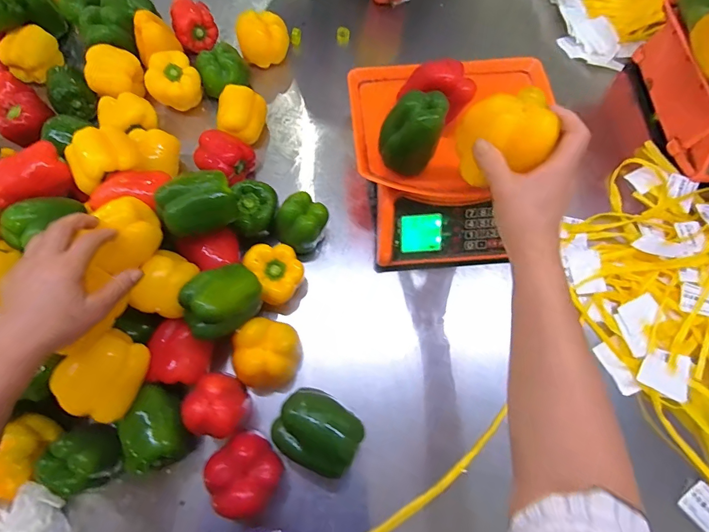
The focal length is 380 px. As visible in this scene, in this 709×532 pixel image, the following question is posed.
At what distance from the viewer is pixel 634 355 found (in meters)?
0.572

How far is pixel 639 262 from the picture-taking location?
24.70 inches

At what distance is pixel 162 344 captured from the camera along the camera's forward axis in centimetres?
47.2

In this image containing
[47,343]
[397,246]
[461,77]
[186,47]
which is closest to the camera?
[47,343]

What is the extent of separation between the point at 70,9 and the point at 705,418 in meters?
1.250

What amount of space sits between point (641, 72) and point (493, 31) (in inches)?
12.31

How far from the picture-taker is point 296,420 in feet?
1.494

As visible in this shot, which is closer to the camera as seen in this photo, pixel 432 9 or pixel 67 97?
pixel 67 97

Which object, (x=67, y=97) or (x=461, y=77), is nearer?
(x=461, y=77)

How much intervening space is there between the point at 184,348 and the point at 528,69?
0.642m

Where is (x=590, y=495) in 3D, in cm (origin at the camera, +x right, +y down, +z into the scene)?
(16.6, 16.2, 29.4)

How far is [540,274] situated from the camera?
0.364 meters

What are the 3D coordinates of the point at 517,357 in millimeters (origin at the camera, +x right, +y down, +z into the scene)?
(150, 85, 377)

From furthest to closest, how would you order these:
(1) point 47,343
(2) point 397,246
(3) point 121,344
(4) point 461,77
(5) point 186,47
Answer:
(5) point 186,47 > (2) point 397,246 > (4) point 461,77 > (3) point 121,344 > (1) point 47,343

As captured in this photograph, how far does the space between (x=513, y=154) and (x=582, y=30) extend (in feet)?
1.956

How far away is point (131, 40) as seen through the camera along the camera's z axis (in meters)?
0.671

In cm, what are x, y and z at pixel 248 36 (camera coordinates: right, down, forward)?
(-19.8, -42.2, 67.9)

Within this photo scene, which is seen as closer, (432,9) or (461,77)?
(461,77)

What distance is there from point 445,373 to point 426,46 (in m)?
0.771

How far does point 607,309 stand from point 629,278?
6.9 cm

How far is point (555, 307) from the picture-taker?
0.355 meters

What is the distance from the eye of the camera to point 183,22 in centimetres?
67.3

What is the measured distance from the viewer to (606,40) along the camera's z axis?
0.766 m
